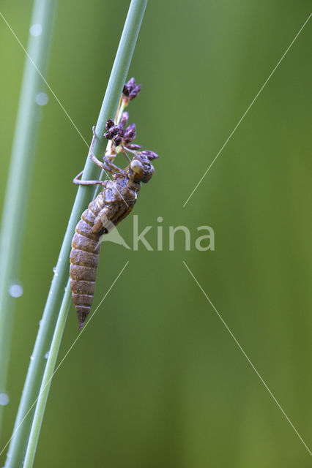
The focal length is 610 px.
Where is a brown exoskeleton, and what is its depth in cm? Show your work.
Position in the image: (105, 211)
Opposite edges: (79, 327), (134, 128)
Size in the image = √((134 − 79)² + (327 − 128)²) = 206 px
True size ≈ 4.2 cm
Distance from the camera = focal length × true size / size in the image = 610 × 4.2 / 206 = 12.4 cm
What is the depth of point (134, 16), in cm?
10.4
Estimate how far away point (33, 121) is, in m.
0.112
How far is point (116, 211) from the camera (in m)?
0.130
